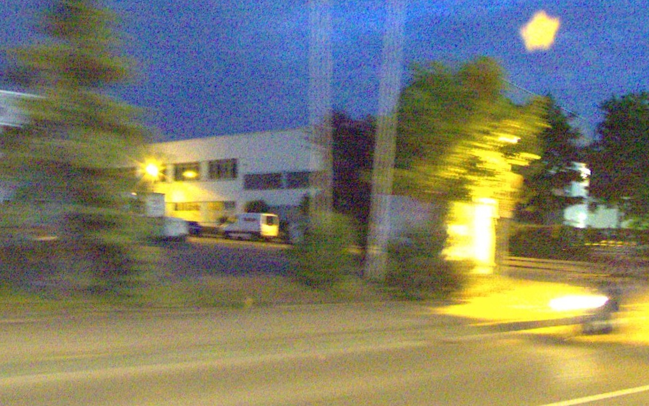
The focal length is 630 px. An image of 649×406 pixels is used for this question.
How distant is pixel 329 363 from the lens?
26.6 feet

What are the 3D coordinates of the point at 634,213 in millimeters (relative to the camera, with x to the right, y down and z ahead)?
(19207, 814, 43004)

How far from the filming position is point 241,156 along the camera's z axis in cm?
6278

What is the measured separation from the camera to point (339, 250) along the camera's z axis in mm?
13464

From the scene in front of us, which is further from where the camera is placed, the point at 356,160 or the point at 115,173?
the point at 356,160

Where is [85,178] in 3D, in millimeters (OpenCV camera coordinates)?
(-3768, -391, 9551)

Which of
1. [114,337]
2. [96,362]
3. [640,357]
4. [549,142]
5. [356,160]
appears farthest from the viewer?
[549,142]

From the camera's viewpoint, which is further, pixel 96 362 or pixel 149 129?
pixel 149 129

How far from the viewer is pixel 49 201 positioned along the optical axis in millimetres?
9249

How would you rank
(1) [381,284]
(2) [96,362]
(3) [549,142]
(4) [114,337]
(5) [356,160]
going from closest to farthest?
(2) [96,362]
(4) [114,337]
(1) [381,284]
(5) [356,160]
(3) [549,142]

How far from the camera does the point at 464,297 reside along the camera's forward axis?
15707 mm

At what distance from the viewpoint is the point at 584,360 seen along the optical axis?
9183mm

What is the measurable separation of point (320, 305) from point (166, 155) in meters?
4.30

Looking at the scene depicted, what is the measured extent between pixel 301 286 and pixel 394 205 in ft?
23.4

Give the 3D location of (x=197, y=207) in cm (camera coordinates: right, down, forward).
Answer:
(-1553, 48, 7533)

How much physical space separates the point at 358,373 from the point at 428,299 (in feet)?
24.0

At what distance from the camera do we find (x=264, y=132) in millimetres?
61005

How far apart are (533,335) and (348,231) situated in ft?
13.4

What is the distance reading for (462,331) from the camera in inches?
446

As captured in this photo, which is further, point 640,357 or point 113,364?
point 640,357

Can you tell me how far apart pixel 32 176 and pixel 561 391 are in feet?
24.7

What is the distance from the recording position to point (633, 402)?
6.62 m

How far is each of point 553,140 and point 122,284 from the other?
4268 centimetres
